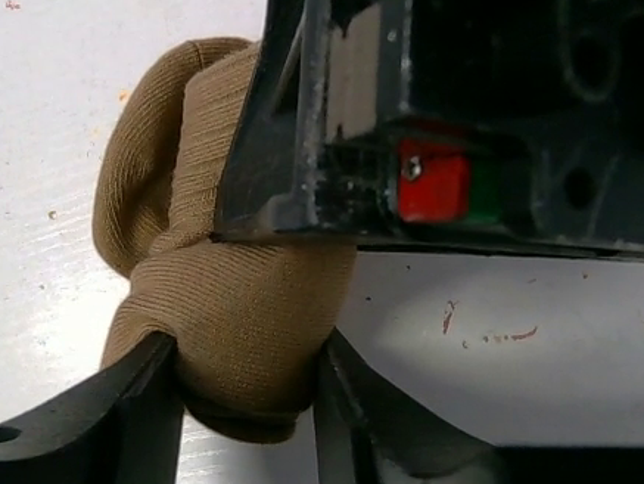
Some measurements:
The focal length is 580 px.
Who's closer to the camera, the point at [335, 2] or the point at [469, 393]?
the point at [335, 2]

Tell me how far it is between the point at [469, 393] and the point at [383, 360]. [cm]
2 cm

Report the depth value at the point at [516, 115]. [cm]
5 cm

Need to know the nearer one: the point at [227, 360] or the point at [566, 323].
the point at [227, 360]

Could you work out the distance between the point at [227, 360] and the point at [566, 323]? [cm]
9 cm

Where along the depth axis is the point at [383, 360], counting from the camera? [cm]
16 cm

Measure the straight-line distance from the point at [516, 115] to the point at [335, 2]. [cm]
2 cm

Tell me the distance from the viewpoint to the point at [556, 304]. [cm]
15 cm

